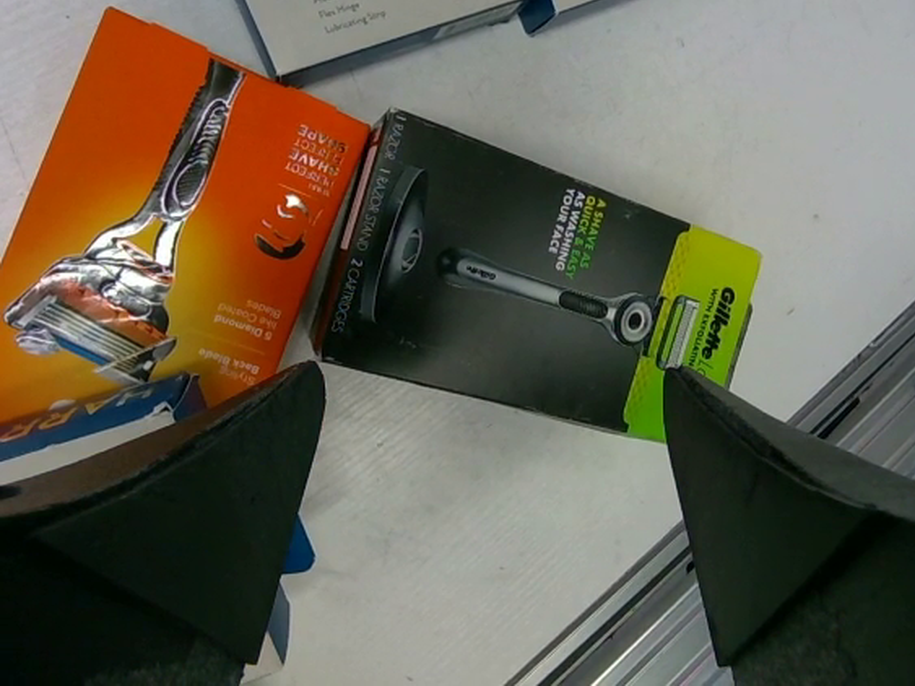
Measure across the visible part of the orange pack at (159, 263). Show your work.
Real span ≈ 12.9 cm
Endpoints: (108, 389), (240, 69)
Span in pixels = √((240 - 108)² + (389 - 69)²) = 346 px
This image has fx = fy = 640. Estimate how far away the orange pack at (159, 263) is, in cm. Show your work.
Distance from the camera = focal length · real span / span in pixels = 640 · 12.9 / 346 = 23.9 cm
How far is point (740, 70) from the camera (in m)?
0.346
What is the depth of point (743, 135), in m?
0.351
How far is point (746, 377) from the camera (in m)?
0.370
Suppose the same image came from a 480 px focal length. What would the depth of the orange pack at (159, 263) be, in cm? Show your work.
Distance from the camera = focal length · real span / span in pixels = 480 · 12.9 / 346 = 17.9 cm
